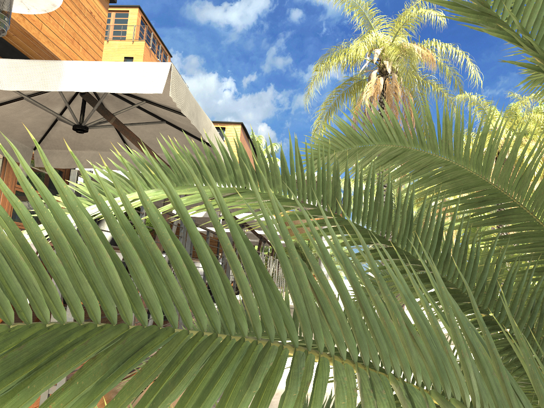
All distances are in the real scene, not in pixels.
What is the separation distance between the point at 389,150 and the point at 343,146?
0.41 m

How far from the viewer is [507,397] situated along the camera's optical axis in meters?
0.73

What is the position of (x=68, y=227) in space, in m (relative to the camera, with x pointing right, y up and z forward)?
(-0.26, -0.04, 0.60)

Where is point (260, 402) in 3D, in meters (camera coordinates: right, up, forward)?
(-0.01, -0.22, 0.49)

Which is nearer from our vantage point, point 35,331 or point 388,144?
point 35,331

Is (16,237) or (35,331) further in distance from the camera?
(16,237)

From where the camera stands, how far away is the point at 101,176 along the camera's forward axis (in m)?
6.43

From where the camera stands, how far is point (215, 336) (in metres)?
0.57

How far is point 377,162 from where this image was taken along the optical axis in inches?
97.8

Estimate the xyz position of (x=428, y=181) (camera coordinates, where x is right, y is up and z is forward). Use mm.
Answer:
(719, 62, 2164)

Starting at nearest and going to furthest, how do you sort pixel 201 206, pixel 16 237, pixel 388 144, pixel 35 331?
pixel 35 331
pixel 16 237
pixel 201 206
pixel 388 144

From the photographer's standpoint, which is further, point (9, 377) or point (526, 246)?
point (526, 246)

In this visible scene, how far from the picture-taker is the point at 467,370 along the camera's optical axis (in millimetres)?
706

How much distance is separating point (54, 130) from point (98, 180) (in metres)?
3.69

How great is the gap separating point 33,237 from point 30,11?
293 cm

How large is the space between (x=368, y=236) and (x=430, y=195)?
24.2m

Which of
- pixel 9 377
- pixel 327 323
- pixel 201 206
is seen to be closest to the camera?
pixel 9 377

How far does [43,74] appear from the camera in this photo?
3.01 meters

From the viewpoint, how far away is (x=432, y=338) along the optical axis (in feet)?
2.43

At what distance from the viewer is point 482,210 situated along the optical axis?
1897 millimetres

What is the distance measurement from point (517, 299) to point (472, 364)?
0.78 meters

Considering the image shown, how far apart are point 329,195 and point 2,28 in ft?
7.00

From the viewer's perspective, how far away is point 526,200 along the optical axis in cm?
187
